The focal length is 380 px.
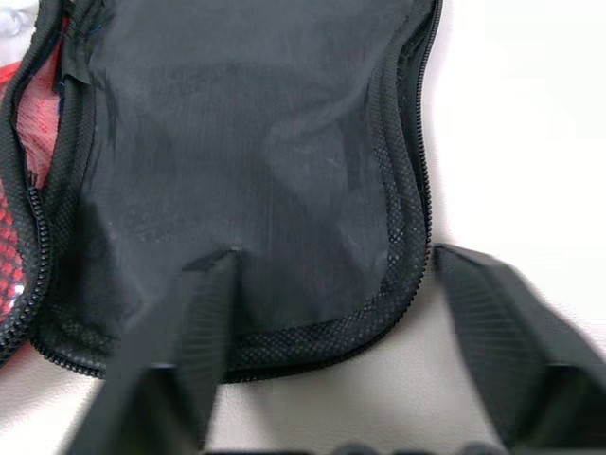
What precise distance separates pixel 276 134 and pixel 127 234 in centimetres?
5.6

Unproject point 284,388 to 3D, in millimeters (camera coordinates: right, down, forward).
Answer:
(-4, 41, 96)

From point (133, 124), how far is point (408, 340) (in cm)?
11.7

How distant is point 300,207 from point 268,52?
74 mm

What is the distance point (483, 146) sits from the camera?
125mm

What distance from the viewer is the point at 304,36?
0.151m

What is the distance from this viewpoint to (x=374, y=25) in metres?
0.151

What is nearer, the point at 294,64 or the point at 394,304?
the point at 394,304

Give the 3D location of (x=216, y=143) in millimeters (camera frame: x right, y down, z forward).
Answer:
(-28, -29, 124)

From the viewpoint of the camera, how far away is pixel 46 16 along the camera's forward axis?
6.01 inches

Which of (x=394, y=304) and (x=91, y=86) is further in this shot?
(x=91, y=86)

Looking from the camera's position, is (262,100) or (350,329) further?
(262,100)

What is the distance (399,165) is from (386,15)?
81 mm

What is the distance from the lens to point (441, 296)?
0.104m

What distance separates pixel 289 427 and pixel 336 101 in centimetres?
10.3

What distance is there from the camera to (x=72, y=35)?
0.156 metres

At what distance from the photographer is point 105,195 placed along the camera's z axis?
0.117 m

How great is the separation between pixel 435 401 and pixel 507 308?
3.6 centimetres

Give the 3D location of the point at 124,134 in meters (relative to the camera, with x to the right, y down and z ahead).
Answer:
(-0.062, -0.034, 0.132)

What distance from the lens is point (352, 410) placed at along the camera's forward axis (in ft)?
0.303

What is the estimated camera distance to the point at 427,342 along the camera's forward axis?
0.098 meters
